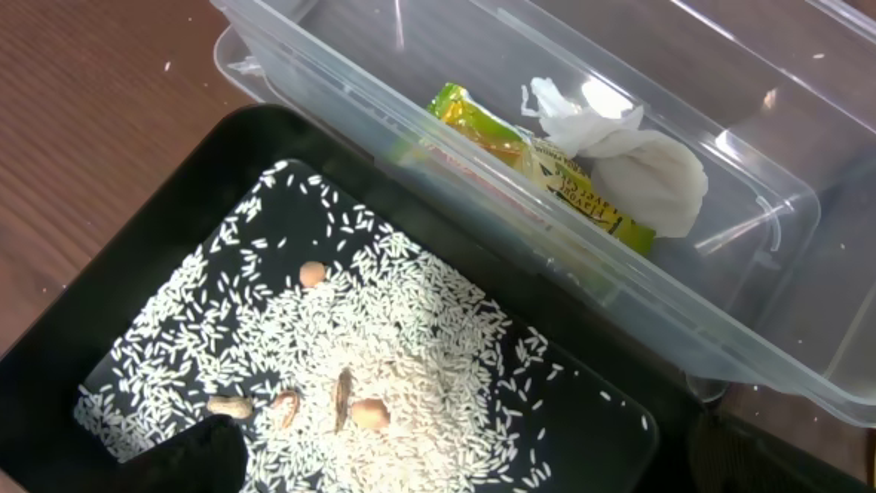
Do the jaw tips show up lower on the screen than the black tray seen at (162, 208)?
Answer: yes
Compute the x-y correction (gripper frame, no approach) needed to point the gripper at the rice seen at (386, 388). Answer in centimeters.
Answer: 3.7 left; 8.3 down
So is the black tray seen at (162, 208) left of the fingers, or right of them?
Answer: left
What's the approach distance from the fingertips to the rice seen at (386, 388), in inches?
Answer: 4.5
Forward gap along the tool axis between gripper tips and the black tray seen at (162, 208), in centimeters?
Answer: 13.9
